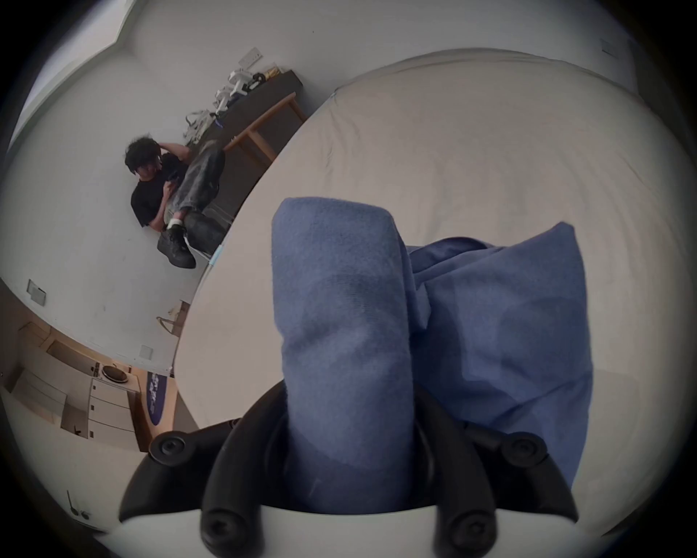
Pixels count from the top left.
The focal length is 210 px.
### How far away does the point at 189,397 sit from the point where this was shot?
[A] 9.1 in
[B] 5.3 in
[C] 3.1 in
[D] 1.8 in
A

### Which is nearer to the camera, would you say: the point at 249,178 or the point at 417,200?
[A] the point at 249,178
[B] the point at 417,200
B

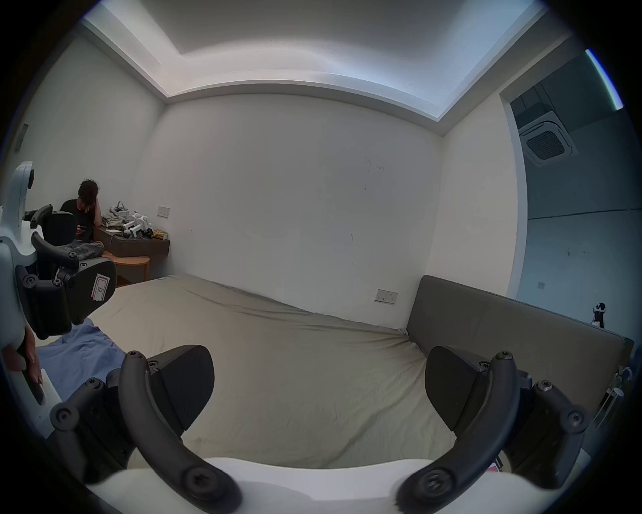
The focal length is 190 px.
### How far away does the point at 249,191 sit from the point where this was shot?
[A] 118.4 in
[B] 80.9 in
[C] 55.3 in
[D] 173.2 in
C

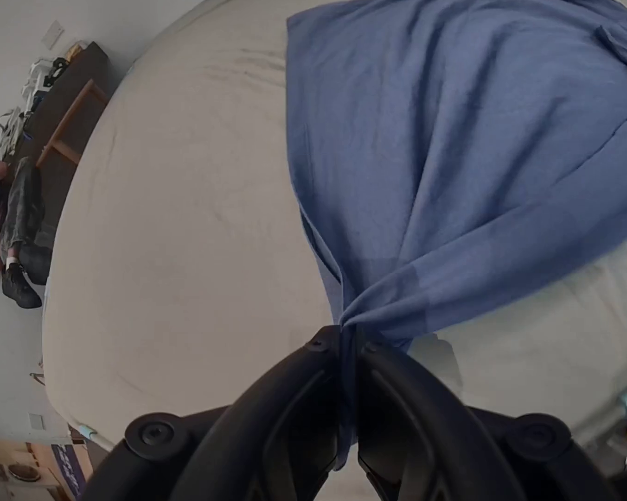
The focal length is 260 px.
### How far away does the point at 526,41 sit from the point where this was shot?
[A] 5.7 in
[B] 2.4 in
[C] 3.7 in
A

